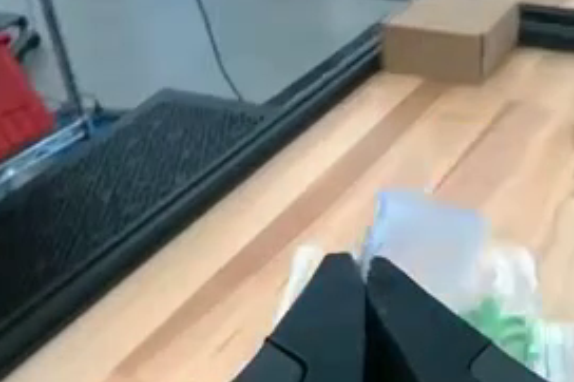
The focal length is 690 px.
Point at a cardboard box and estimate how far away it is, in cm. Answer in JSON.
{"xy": [450, 32], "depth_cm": 64.3}
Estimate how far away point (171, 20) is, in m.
3.135
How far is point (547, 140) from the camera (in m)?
0.560
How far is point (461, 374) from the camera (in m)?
0.067
